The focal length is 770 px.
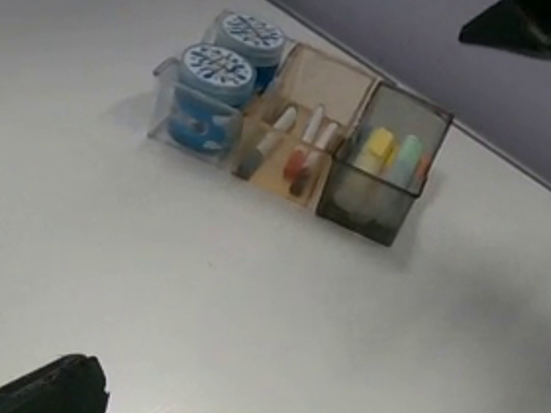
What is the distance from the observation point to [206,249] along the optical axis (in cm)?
59.9

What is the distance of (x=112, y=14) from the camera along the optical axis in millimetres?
824

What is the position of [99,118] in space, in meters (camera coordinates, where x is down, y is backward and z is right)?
(-0.074, -0.687, -0.149)

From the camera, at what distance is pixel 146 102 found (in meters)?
0.724

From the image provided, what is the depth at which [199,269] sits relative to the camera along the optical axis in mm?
583

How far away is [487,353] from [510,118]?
1.209 ft

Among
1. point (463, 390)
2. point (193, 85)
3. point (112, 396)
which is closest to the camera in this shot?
point (112, 396)

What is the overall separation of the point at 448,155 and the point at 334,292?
0.889 ft

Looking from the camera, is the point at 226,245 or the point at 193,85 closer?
the point at 226,245

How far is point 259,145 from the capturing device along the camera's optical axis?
26.23 inches

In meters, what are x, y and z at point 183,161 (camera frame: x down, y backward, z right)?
(-0.037, -0.674, -0.077)

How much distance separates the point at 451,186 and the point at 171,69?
0.294m

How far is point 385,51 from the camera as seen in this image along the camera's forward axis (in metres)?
0.946

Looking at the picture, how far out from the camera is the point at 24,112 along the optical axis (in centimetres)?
66.6

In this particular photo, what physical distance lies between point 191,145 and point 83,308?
206 mm

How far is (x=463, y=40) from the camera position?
610mm

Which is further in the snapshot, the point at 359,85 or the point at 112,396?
the point at 359,85
